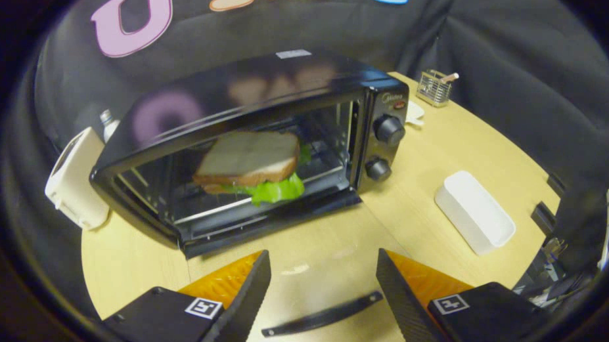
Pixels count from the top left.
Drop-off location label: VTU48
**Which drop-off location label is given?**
VTU48

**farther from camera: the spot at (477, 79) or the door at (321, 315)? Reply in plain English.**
The spot at (477, 79), I'd say.

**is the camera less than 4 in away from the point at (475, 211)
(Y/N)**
N

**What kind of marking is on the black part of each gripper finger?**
A black-and-white square marker

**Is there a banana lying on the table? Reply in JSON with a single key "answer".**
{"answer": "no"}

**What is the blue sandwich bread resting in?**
The bread isn't blue but pale with a brown crust, and it is resting in the oven.

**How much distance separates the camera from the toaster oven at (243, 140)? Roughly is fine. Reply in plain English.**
About 11 in.

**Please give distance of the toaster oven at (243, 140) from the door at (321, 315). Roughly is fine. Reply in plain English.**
10 in

